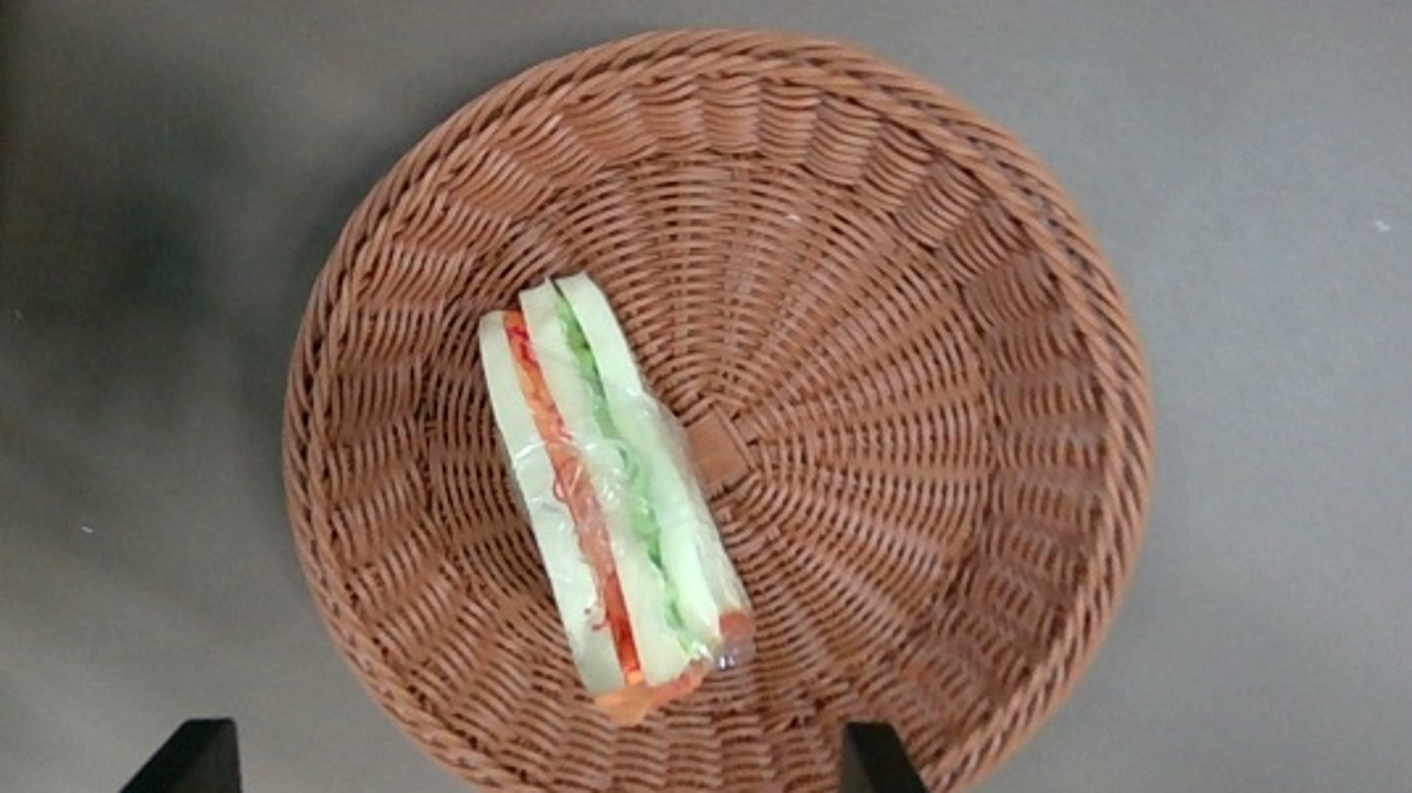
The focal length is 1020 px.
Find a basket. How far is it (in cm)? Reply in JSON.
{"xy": [933, 291], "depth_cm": 36.7}
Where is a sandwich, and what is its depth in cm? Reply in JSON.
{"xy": [609, 509], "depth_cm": 30.9}
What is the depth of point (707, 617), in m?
0.288
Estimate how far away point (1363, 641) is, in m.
0.398
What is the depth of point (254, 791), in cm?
45.0
